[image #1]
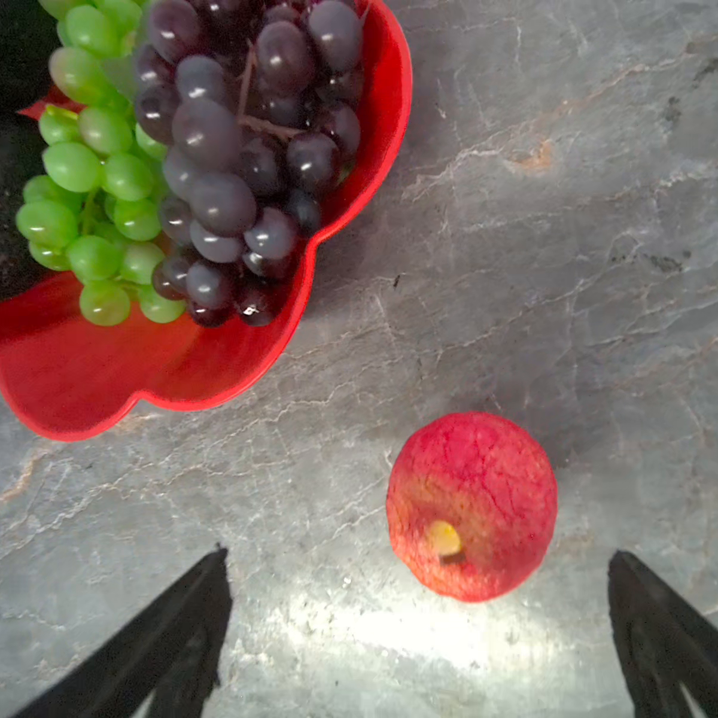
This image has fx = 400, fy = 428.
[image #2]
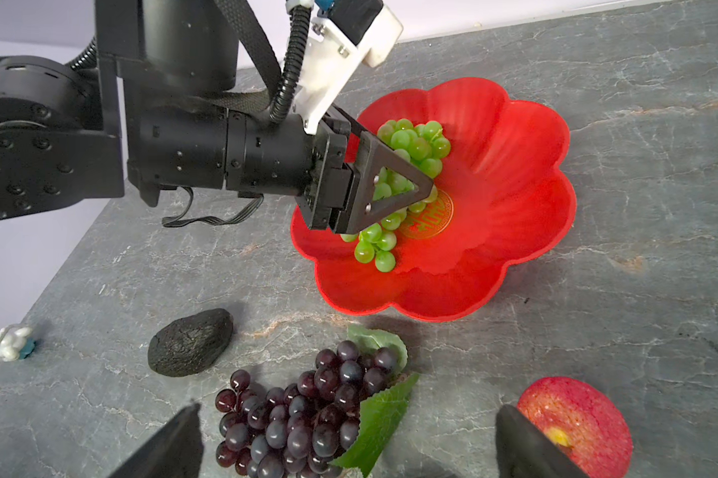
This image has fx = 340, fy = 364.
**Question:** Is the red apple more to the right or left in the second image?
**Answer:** right

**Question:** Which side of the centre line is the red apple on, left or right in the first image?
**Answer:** right

